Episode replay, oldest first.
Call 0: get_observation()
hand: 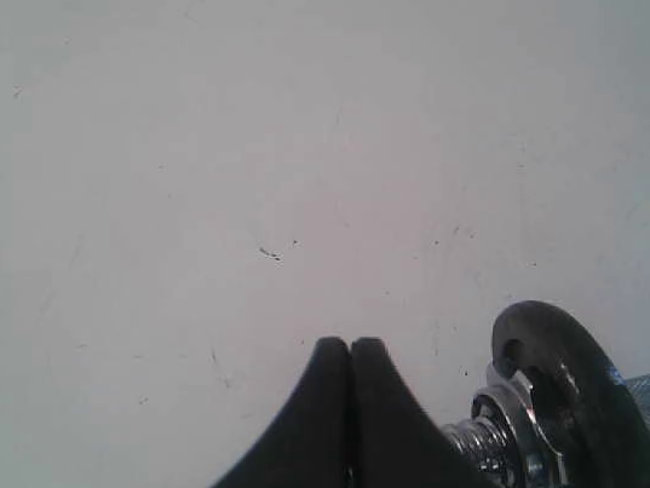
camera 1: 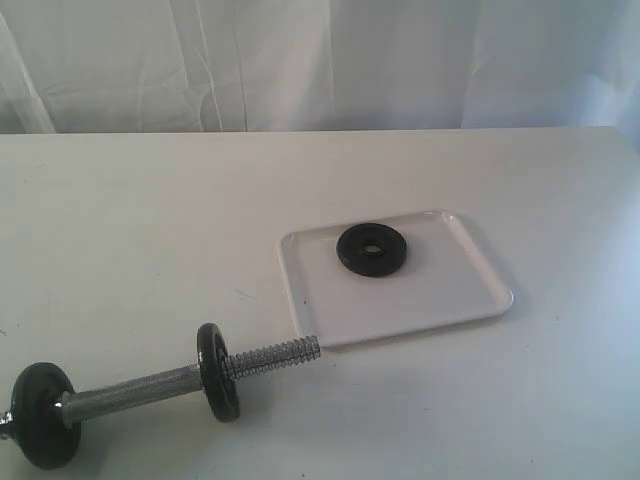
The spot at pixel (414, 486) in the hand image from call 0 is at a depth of 7.0 centimetres.
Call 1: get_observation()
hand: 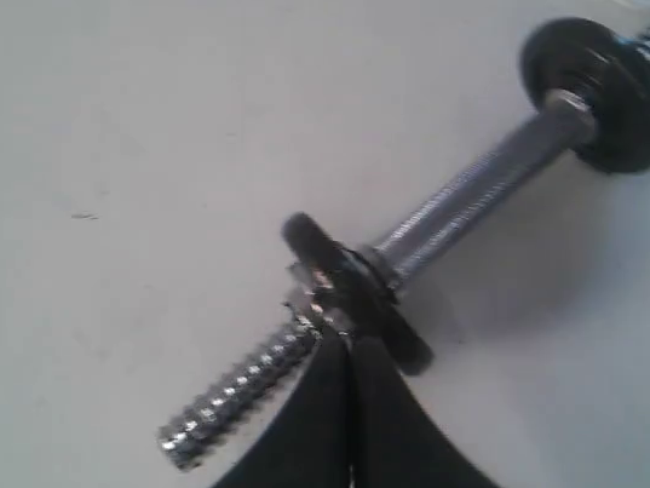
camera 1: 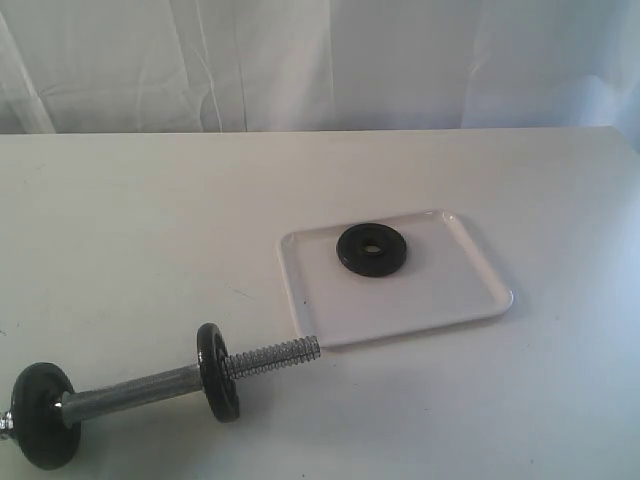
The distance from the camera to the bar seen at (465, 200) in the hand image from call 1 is 26.4 centimetres.
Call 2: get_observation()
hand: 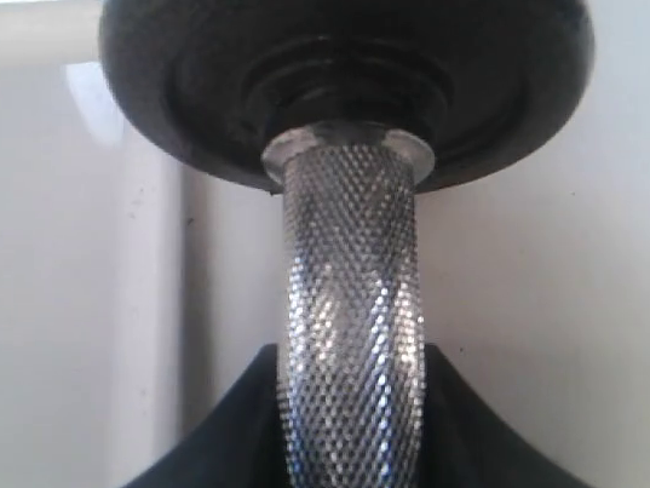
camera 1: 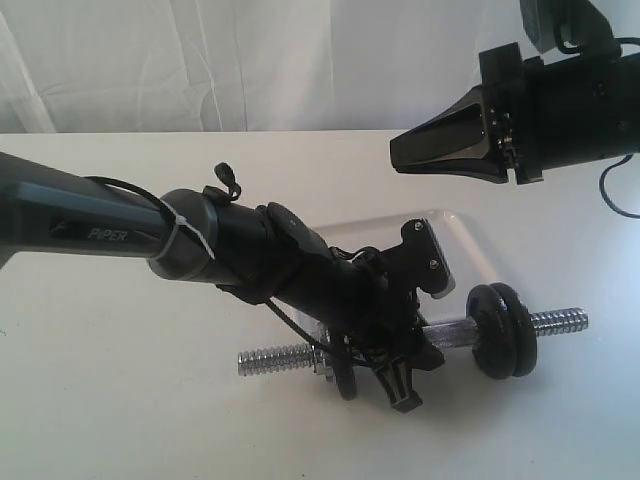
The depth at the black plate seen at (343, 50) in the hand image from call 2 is 8.2 centimetres.
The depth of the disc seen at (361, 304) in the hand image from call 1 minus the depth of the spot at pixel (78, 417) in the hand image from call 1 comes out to -7.4 centimetres.
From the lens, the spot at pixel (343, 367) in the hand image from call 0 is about 10.1 centimetres away.
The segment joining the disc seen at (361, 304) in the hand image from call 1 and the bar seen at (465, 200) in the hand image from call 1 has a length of 7.6 centimetres.
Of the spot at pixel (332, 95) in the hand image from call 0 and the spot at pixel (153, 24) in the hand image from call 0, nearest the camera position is the spot at pixel (332, 95) in the hand image from call 0.
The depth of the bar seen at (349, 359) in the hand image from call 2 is 8.5 centimetres.
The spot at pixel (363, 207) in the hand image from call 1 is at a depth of 32.1 centimetres.
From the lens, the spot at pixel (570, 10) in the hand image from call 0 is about 55.5 centimetres away.
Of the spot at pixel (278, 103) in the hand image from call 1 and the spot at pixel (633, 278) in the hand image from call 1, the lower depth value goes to the spot at pixel (633, 278) in the hand image from call 1.
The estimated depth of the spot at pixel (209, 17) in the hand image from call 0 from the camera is 53.8 centimetres.
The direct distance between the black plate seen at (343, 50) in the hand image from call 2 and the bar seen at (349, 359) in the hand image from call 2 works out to 4.3 centimetres.
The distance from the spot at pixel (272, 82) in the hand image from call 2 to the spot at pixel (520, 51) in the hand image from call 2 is 3.6 centimetres.
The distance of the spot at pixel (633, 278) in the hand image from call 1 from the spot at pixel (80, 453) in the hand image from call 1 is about 27.7 centimetres.
